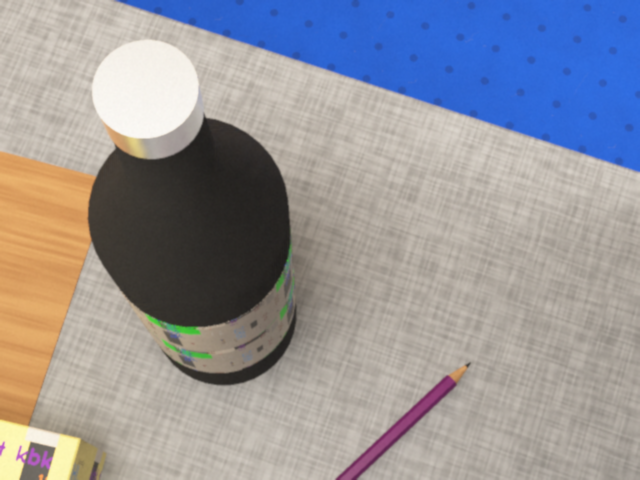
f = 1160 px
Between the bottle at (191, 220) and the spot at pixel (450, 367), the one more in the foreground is the bottle at (191, 220).
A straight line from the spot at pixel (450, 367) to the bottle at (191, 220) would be 10.1 in long.
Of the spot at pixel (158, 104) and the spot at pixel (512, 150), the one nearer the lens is the spot at pixel (158, 104).
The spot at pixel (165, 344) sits 20.8 in from the camera.
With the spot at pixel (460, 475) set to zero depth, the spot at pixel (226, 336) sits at -4.2 in.
